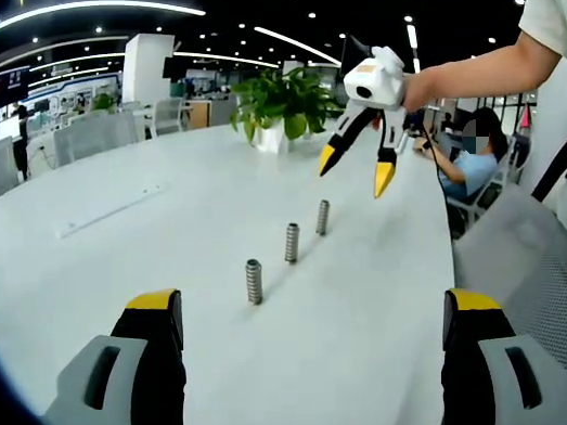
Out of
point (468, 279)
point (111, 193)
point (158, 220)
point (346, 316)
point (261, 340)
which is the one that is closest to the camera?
point (261, 340)

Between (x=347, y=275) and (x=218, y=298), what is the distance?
16.3 cm

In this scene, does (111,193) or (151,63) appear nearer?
(111,193)

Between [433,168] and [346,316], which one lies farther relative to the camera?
[433,168]

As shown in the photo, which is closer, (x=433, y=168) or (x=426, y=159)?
(x=433, y=168)

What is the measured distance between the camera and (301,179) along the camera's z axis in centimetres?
57.2

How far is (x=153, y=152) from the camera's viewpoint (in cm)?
73.6

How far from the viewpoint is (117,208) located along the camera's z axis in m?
0.38

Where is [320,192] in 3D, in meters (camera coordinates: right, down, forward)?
(0.082, -0.045, 0.506)

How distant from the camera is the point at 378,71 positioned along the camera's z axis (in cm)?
23.1

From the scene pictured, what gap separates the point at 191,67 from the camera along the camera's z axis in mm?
5079

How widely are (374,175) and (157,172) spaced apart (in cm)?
63.0

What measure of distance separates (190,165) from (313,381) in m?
0.61

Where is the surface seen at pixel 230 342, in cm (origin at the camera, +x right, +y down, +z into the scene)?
(-5.4, 12.6, 19.5)

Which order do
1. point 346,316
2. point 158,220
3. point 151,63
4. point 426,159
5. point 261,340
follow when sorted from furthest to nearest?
point 151,63, point 426,159, point 158,220, point 346,316, point 261,340

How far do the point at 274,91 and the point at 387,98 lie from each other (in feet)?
1.57

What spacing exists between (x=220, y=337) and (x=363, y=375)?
0.14m

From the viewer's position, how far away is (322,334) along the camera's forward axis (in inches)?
8.16

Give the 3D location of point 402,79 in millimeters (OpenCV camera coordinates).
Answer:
(158, -178, 241)

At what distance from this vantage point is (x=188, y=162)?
0.64 metres

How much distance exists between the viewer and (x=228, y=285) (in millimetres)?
261

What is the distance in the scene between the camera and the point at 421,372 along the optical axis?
0.15m

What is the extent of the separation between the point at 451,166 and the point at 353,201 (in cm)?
78.1
